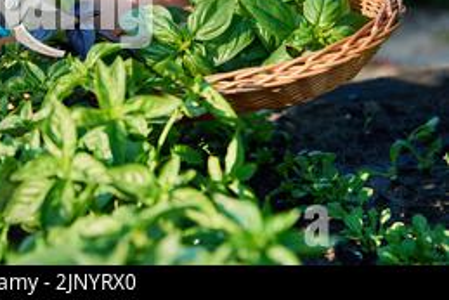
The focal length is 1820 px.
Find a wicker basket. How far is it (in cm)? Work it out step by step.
Pixel: (318, 63)
Opposite edges: (233, 106), (403, 7)
Span in pixels = √((403 − 233)² + (106 − 7)²) = 197 px
Actual span ≈ 18.7 cm
Depth = focal length × actual span ÷ span in pixels = 1820 × 18.7 ÷ 197 = 172.8 cm
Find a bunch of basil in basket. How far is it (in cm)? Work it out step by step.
Pixel: (247, 21)
Opposite edges: (127, 33), (349, 2)
Span in pixels = √((349 − 127)² + (33 − 2)²) = 224 px
Actual span ≈ 22.0 cm
Depth = focal length × actual span ÷ span in pixels = 1820 × 22.0 ÷ 224 = 178.8 cm
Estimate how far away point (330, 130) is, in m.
2.114
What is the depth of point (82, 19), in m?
1.815
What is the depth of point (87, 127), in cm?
160.5
